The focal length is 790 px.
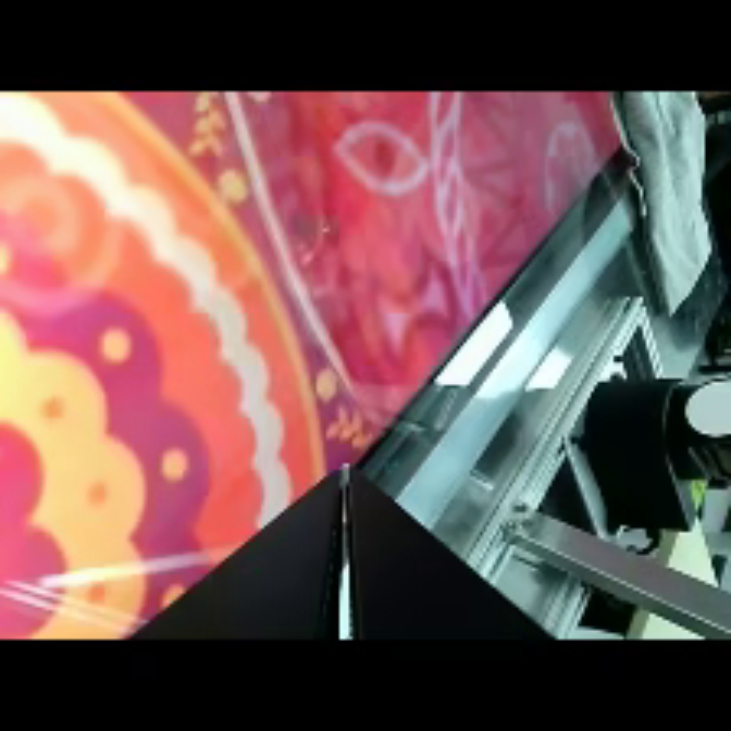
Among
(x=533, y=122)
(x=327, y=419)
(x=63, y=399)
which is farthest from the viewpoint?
(x=533, y=122)

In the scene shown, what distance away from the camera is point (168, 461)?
1.288 feet

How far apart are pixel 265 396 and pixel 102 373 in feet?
0.35

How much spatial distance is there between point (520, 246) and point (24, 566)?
494mm

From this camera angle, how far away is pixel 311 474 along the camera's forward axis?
0.47m

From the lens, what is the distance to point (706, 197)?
1.02 meters

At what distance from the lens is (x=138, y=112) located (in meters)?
0.38

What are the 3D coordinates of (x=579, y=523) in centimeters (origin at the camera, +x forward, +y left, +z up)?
(71.6, -21.8, -13.3)

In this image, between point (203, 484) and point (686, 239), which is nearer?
point (203, 484)

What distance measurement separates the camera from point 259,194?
1.450 feet

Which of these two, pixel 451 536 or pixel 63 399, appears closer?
pixel 63 399

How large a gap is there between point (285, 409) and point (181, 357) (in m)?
0.08

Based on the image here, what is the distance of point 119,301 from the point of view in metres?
0.37

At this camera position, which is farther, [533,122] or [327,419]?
[533,122]

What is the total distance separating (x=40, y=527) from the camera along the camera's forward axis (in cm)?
33.9

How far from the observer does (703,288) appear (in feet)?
3.42

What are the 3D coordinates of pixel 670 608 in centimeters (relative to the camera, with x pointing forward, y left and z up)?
(47.8, -20.1, -14.1)

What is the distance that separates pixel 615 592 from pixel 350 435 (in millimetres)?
203

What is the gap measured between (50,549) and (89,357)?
87mm

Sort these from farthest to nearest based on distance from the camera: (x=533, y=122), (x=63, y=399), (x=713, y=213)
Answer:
(x=713, y=213), (x=533, y=122), (x=63, y=399)

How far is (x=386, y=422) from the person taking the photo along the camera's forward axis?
1.756ft

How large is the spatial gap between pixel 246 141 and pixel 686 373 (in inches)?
29.38

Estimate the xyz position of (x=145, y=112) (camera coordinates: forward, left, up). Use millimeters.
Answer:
(383, 96, 130)
